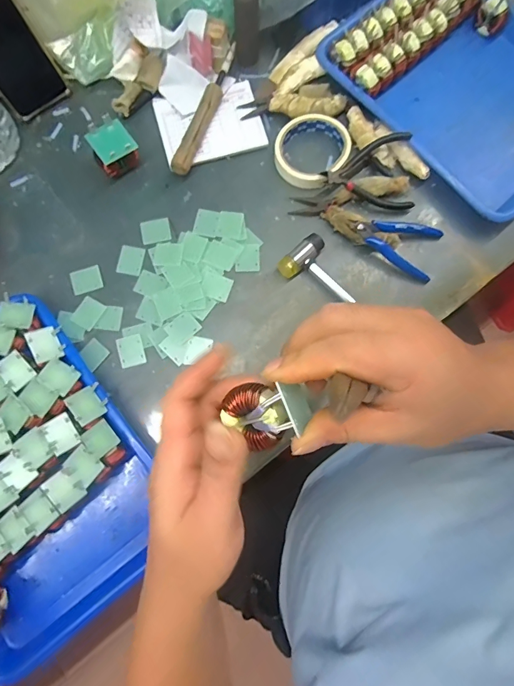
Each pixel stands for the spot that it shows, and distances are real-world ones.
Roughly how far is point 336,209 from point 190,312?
0.713ft

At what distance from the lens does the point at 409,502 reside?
0.327 m

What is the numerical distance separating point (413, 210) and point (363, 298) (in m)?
0.138

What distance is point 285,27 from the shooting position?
52.8 cm

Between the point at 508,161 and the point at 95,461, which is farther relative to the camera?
the point at 508,161

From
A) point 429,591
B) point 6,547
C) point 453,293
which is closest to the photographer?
point 429,591

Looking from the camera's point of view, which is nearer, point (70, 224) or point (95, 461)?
point (95, 461)

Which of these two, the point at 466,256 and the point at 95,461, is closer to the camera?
the point at 95,461

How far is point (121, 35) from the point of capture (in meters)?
0.501

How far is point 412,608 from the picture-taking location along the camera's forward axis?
251 mm

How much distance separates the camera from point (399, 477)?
353 mm

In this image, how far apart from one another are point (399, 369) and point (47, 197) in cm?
50.4

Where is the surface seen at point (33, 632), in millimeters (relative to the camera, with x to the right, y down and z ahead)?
(-236, 305, 421)

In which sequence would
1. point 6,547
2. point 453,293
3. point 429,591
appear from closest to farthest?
point 429,591 → point 6,547 → point 453,293

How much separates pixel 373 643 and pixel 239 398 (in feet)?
0.560

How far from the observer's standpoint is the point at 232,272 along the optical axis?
0.486 meters

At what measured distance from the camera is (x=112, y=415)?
42.6cm

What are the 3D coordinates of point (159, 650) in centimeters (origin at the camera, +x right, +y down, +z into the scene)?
(-5.9, 18.6, 24.2)

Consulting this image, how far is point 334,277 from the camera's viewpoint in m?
0.487

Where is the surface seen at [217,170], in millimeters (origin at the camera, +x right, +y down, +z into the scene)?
(-51, -221, 512)

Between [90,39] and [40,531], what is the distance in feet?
1.906

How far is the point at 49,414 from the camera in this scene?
16.81 inches

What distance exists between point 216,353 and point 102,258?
312mm
